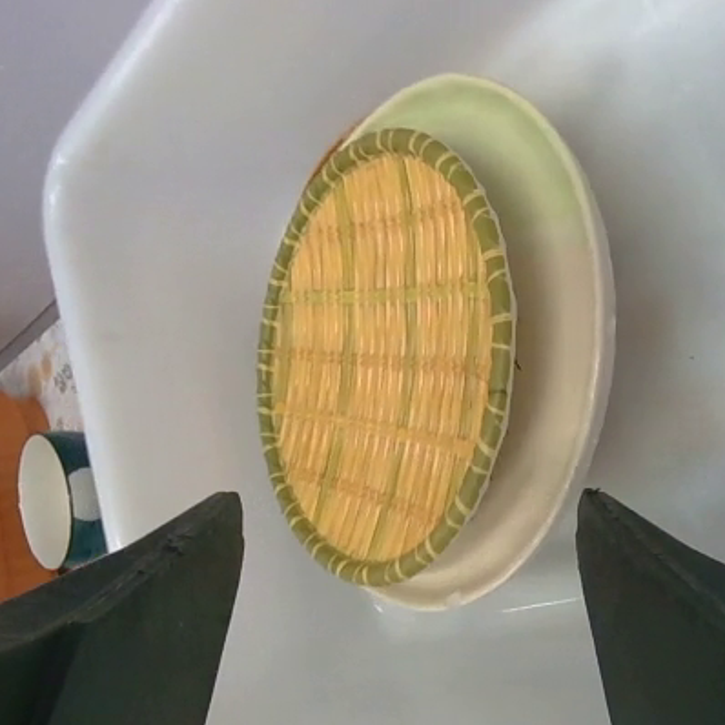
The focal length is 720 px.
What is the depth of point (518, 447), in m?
0.245
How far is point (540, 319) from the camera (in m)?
0.238
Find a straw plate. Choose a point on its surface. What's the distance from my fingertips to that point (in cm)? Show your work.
Where the fingertips would meet: at (409, 508), depth ≈ 14.9 cm
Straw plate: at (388, 317), depth ≈ 28.1 cm
Ahead = object depth - fingertip depth = 28.1 - 14.9 = 13.2 cm
Right of the fingertips ≈ -0.9 cm
Down from the fingertips ≈ -5.8 cm
Straight-line distance = √(ahead² + right² + down²) = √(13.2² + (-0.9)² + (-5.8)²) = 14.4 cm
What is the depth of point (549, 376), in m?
0.233
